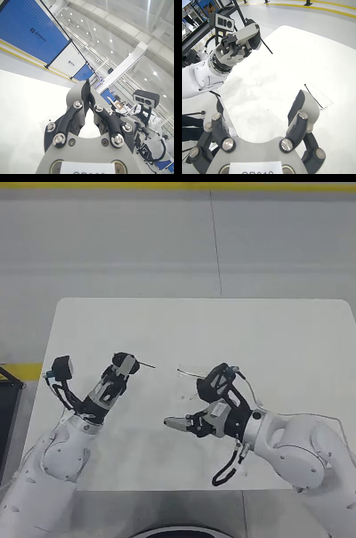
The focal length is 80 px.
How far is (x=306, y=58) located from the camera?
378 mm

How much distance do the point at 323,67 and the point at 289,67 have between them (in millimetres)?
136

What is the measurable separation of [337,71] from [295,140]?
1.189 feet

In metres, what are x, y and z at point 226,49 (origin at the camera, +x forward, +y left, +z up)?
(0.161, 0.092, 0.078)

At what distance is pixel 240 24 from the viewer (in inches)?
79.54

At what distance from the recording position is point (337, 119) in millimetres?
252

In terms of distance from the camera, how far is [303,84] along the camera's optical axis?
324 millimetres

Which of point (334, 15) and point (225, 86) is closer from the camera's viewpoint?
point (225, 86)

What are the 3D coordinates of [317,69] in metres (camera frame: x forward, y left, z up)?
(0.342, -0.192, 0.067)

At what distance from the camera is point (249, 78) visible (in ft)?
1.30

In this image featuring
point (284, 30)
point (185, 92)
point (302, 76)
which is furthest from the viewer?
point (284, 30)

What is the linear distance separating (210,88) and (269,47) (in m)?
0.37

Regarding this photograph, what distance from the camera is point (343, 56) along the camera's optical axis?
0.34 meters

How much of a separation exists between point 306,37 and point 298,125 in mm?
498

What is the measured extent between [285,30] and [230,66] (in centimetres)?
45.4

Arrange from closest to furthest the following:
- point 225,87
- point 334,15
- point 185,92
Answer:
point 185,92 < point 225,87 < point 334,15

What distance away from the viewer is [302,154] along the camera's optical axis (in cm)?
22.8

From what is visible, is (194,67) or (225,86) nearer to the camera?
(194,67)

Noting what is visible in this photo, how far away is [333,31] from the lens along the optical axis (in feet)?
4.05

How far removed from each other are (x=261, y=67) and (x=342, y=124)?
370 mm

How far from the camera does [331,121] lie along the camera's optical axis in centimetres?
25.3

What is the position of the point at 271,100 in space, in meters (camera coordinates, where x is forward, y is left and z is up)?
(0.322, -0.008, -0.059)

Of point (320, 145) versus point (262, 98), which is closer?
point (320, 145)
